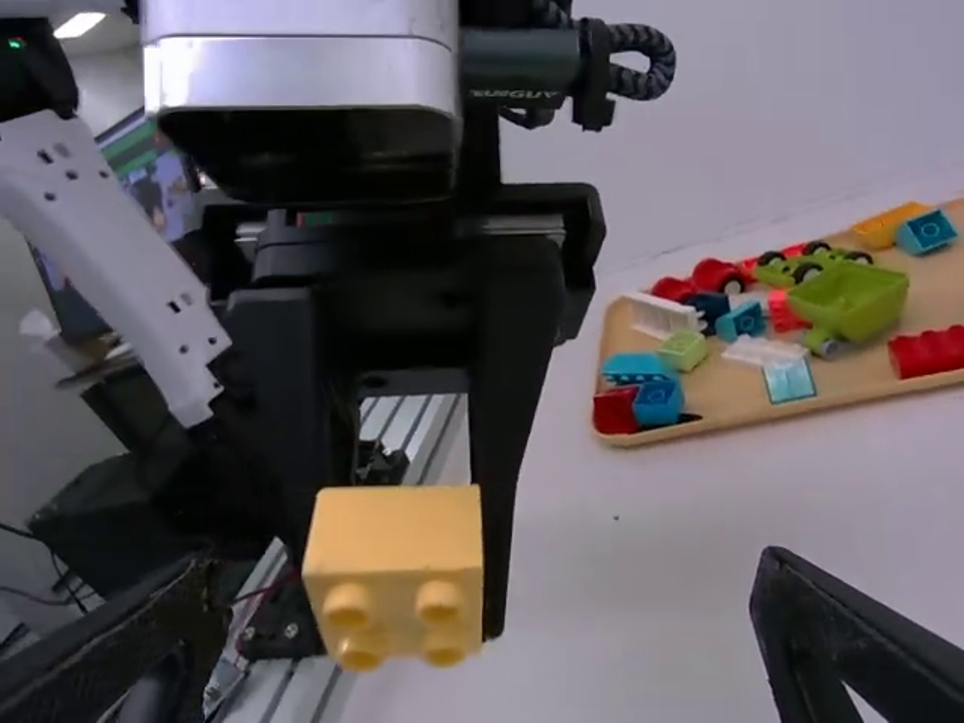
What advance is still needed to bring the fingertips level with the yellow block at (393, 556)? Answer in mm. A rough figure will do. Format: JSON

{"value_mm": 8}

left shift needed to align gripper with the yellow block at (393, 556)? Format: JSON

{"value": true}

